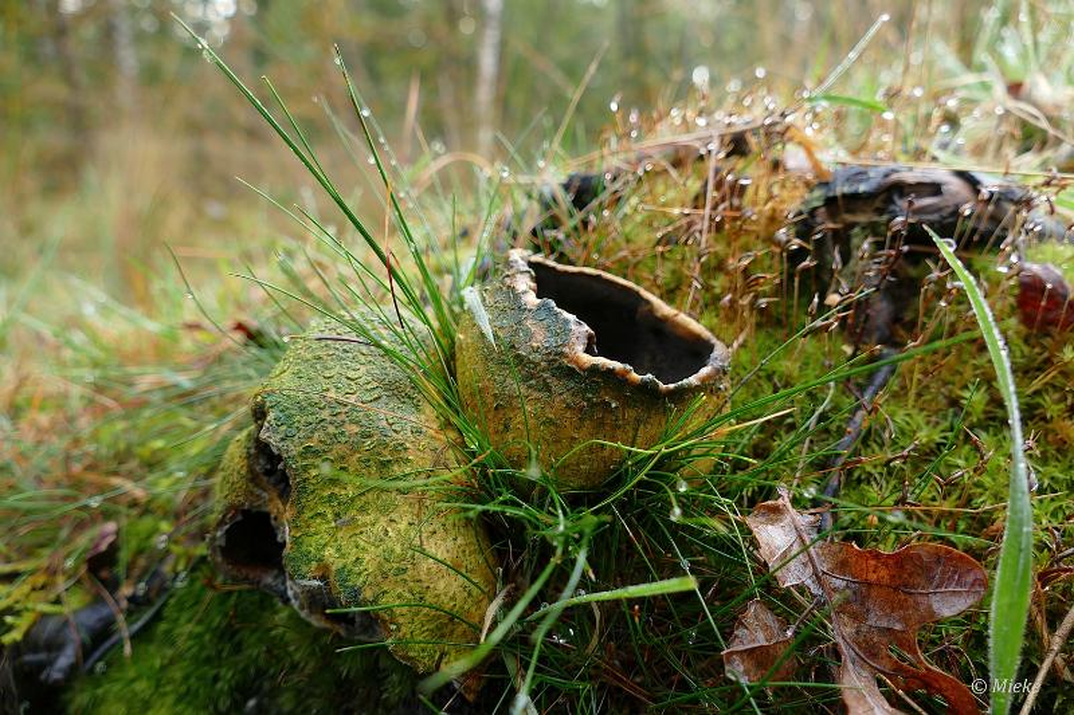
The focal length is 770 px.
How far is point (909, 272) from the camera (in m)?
0.20
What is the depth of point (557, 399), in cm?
14.6
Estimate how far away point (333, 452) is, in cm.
15.4
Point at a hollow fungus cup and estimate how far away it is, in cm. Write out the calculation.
Location: (353, 505)
Endpoints: (281, 360), (439, 663)
Apparent size = √((439 − 281)² + (663 − 360)²) = 342 px
Actual size ≈ 6.8 cm
Depth = focal length × actual size ÷ apparent size = 770 × 6.8 ÷ 342 = 15.3 cm
